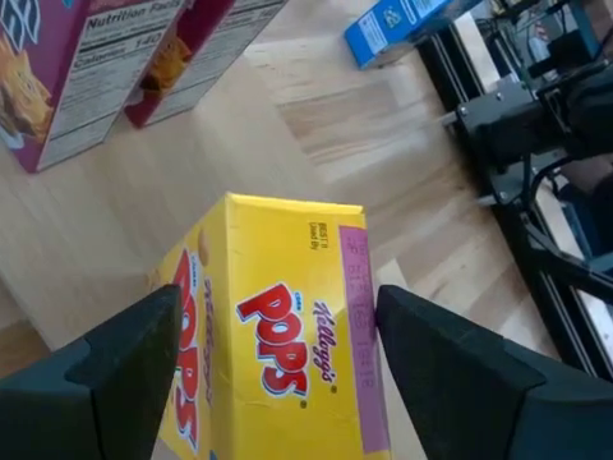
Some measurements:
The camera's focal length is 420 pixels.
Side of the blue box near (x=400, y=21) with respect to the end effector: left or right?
right
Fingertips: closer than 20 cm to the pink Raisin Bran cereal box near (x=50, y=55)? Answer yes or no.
yes
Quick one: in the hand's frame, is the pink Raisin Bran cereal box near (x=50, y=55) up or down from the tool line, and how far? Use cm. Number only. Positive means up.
6.4
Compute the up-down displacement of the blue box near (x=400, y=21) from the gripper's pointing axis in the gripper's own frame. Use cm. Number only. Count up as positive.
11.0
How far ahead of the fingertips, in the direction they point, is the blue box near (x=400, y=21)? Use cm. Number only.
32.6
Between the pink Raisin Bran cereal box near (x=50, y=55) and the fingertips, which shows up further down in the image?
the fingertips
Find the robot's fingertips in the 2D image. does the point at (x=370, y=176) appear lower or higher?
higher
